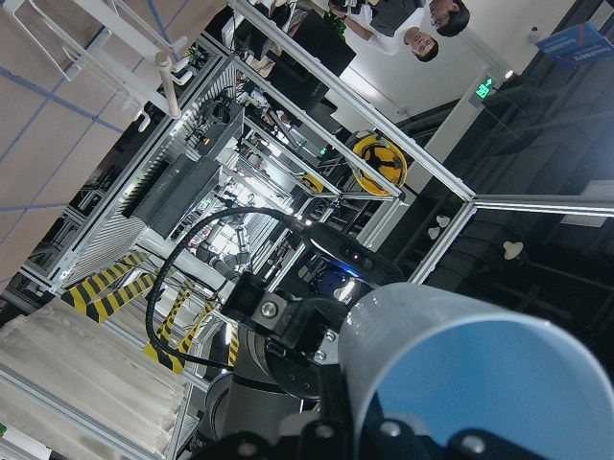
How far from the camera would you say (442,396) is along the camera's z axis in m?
0.194

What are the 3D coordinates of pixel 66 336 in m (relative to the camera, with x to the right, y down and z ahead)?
(-1.449, 0.628, 2.649)

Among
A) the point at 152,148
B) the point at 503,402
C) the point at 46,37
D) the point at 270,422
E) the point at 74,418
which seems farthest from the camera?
the point at 152,148

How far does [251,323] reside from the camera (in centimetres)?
23.4

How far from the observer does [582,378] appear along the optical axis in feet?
0.422

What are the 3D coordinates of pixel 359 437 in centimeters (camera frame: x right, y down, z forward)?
(1.3, 5.4, 11.6)

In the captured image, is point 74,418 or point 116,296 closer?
point 74,418

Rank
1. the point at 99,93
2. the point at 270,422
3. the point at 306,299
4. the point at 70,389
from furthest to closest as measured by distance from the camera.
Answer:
the point at 70,389 → the point at 99,93 → the point at 270,422 → the point at 306,299

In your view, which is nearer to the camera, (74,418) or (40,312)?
(74,418)

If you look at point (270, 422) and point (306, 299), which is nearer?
point (306, 299)

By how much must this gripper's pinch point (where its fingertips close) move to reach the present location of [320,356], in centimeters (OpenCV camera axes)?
(-0.6, 1.2, 8.9)

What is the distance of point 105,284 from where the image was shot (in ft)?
6.820

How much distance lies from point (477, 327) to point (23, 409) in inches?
93.61

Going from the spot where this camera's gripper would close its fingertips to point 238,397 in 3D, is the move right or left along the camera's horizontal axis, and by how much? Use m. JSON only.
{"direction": "left", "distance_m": 0.080}

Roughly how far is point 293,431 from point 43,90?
2.482 ft

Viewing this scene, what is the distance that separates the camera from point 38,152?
2.723ft

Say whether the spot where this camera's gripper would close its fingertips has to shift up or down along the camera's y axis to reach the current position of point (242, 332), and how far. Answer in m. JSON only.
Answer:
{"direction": "down", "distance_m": 0.038}

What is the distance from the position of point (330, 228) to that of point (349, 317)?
16.9 cm

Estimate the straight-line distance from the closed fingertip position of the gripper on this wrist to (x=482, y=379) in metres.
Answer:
0.061

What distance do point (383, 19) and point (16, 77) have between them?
1.836 metres

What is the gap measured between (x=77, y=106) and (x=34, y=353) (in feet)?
6.762

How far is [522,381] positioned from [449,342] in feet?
0.128

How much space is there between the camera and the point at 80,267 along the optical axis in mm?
1866

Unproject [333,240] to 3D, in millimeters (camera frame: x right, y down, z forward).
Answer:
(19, 7, 349)

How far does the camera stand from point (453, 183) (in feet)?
4.248

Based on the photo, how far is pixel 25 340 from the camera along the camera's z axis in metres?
2.410

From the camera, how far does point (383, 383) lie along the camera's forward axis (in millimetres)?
194
